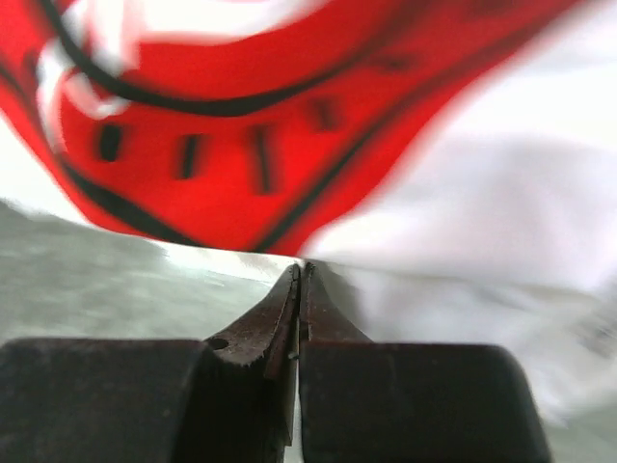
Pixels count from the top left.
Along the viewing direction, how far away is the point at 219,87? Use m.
0.145 m
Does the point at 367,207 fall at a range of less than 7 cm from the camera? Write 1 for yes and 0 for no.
0
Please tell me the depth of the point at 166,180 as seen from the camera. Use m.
0.153 m
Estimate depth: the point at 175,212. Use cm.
15.5 cm
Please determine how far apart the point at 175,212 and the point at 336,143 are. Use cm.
7.1 cm
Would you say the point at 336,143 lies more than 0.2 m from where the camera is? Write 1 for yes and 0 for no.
0
